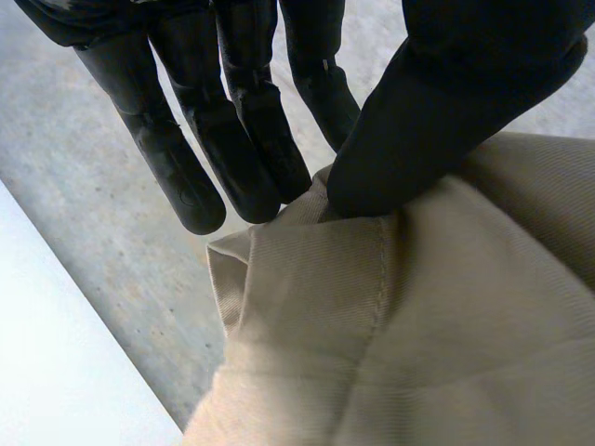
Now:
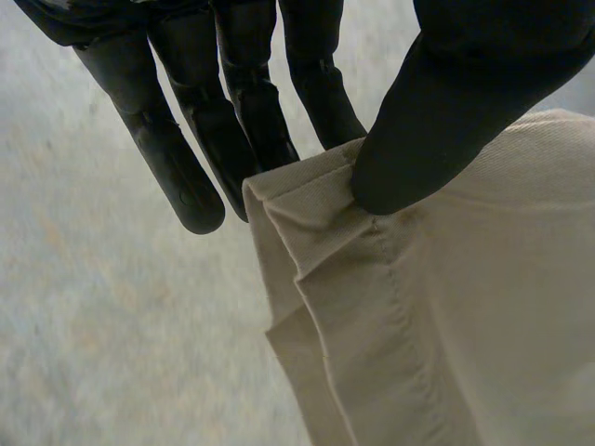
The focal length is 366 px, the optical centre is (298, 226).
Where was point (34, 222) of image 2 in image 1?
[187, 248]
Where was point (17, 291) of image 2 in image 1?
[186, 313]
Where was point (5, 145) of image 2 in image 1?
[153, 184]
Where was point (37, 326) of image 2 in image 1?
[208, 344]
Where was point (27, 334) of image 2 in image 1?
[202, 352]
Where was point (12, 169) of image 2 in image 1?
[162, 204]
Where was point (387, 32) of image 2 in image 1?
out of view
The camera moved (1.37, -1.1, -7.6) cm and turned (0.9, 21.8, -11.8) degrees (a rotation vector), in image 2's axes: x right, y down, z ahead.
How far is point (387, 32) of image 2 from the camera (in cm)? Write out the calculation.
Match in image 1: out of view, so can't triangulate
Depth ≈ 90.3 cm
